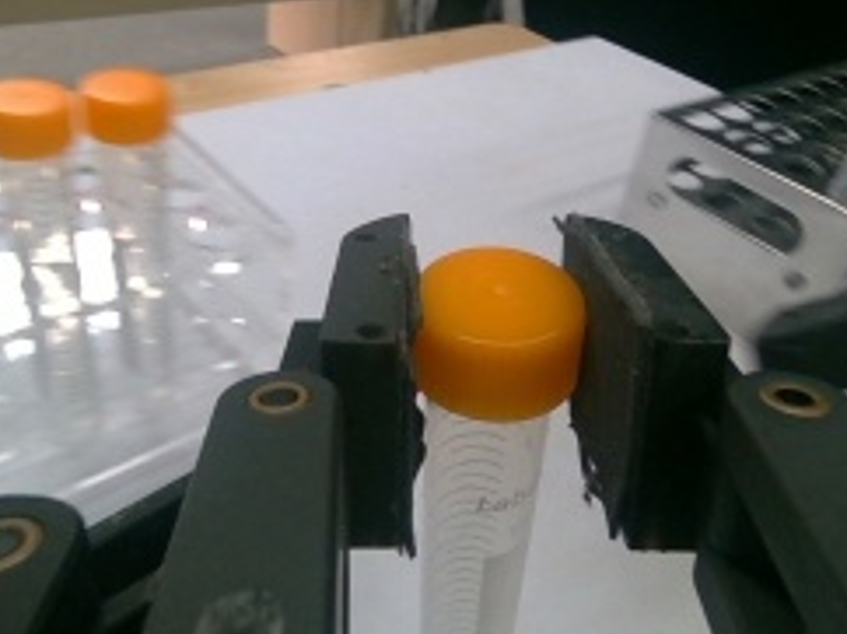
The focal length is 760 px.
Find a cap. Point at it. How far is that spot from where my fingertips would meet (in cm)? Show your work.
Where the fingertips would meet: at (476, 283), depth ≈ 11.2 cm
Cap: at (124, 92), depth ≈ 17.9 cm
Forward = object depth − fingertip depth = 17.9 − 11.2 = 6.7 cm
Right of the fingertips ≈ -7.7 cm
Down from the fingertips ≈ -4.4 cm
Straight-line distance = √(forward² + right² + down²) = √(6.7² + (-7.7)² + (-4.4)²) = 11.1 cm
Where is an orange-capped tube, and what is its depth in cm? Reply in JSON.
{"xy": [498, 341], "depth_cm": 9.2}
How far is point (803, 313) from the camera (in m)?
0.177
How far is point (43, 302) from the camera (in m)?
0.191
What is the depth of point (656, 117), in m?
0.339
